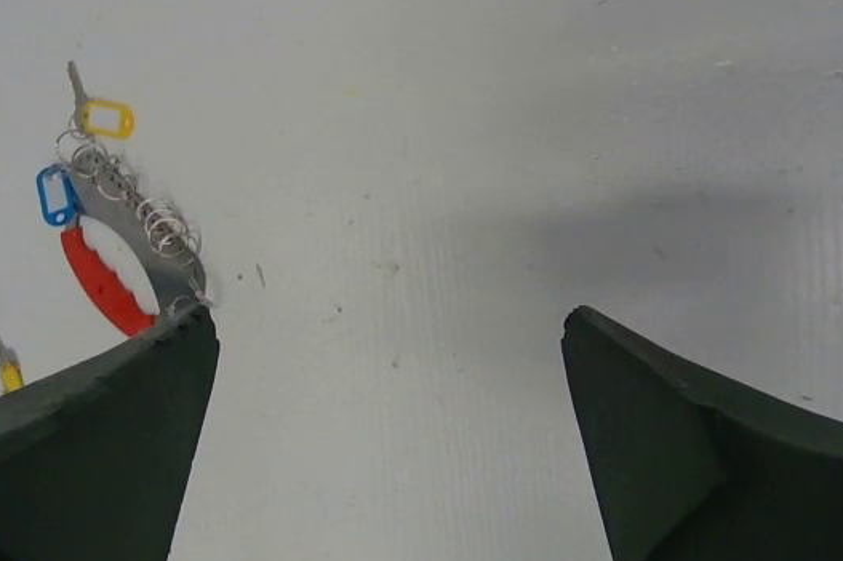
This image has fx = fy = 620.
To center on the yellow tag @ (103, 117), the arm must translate left.
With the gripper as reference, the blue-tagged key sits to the left.
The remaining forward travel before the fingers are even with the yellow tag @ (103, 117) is 252 millimetres.
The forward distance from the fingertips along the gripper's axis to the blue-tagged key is 232 millimetres.
